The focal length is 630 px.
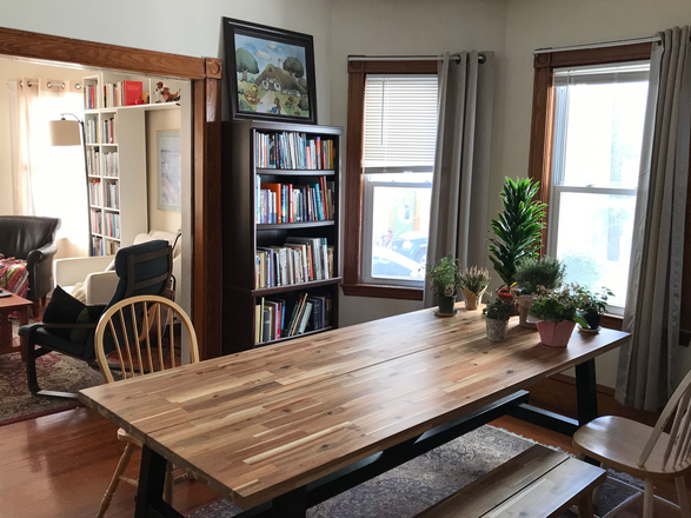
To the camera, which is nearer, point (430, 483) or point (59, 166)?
point (430, 483)

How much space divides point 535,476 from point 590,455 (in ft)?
1.04

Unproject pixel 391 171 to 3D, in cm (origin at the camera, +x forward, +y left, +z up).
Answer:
(446, -33, 62)

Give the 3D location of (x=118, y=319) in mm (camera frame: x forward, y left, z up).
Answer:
(4076, 1463, -391)

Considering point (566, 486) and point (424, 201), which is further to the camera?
point (424, 201)

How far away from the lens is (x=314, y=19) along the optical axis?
4.29 m

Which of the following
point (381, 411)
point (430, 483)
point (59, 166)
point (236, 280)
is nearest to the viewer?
point (381, 411)

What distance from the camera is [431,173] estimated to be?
4.41 meters

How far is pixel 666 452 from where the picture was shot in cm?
227

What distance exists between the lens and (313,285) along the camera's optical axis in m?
4.12

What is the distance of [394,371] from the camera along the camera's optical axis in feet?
7.43

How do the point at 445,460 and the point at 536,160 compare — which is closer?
the point at 445,460

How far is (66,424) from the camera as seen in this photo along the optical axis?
143 inches

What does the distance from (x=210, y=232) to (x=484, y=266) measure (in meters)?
1.87

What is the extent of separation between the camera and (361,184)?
451 centimetres

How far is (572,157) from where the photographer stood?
4.01 meters

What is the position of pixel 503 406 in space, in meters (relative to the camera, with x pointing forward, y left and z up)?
(3.10, -0.78, -0.73)

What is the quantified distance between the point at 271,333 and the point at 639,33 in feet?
9.19

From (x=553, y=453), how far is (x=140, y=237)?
455 cm

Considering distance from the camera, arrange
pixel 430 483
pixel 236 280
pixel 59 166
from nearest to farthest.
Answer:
1. pixel 430 483
2. pixel 236 280
3. pixel 59 166

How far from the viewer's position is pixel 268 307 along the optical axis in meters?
3.96

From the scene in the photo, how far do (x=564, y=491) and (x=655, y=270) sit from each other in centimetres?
178

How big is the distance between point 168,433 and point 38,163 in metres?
6.44
